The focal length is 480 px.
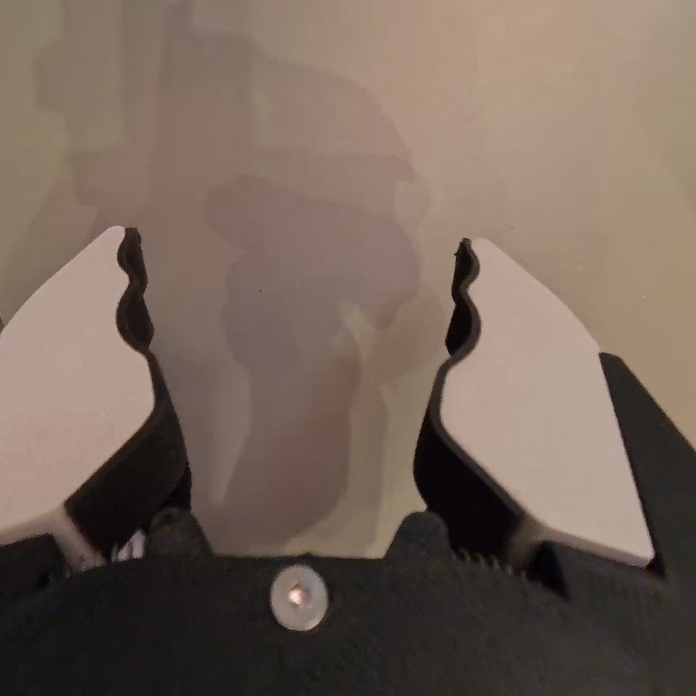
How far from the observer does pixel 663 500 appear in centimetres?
7.2

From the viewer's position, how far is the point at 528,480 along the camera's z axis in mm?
72

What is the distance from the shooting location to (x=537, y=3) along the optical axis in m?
0.17

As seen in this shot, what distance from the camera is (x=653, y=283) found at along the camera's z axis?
17.9cm

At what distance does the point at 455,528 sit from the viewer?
0.08m

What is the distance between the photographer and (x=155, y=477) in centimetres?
7.2

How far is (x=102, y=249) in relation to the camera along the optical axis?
0.10 metres

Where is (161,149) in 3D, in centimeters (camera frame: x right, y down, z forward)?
(-7.2, -7.6, 16.5)

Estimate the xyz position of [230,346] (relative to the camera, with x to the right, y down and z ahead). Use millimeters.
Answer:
(-44, -2, 172)

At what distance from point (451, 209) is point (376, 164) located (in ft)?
0.10

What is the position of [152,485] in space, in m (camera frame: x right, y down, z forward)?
(-0.030, 0.020, 0.073)

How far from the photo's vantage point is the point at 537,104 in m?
0.17

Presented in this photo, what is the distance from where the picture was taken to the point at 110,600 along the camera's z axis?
2.02 inches

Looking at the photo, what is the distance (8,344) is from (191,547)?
0.05 metres

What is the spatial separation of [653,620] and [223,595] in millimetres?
46
